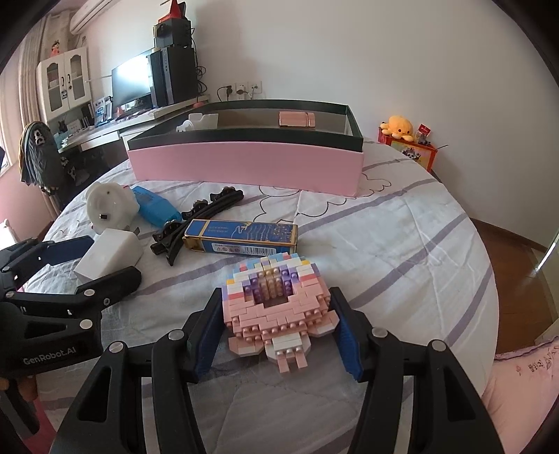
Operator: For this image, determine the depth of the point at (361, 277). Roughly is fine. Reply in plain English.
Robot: It's 0.12 m away.
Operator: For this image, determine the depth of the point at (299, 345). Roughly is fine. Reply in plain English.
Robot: It's 0.08 m away.
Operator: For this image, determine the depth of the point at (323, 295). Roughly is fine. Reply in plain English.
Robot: It's 0.09 m away.
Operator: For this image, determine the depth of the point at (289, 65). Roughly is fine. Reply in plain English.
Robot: It's 0.95 m away.
